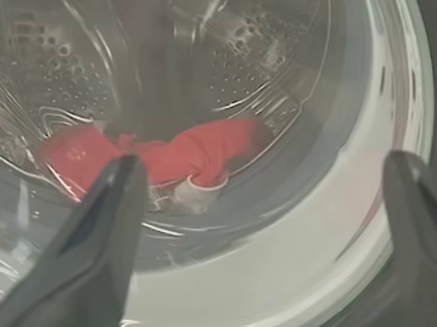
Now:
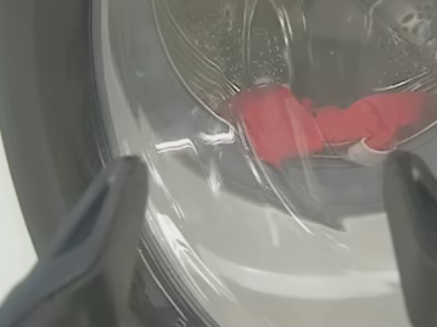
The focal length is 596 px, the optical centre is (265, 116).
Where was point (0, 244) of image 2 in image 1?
out of view
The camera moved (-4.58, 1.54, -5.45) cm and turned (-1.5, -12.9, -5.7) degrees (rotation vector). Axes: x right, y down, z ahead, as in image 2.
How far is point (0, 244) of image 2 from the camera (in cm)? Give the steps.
Match in image 1: out of view, so can't triangulate
Depth by eye ≈ 51.2 cm
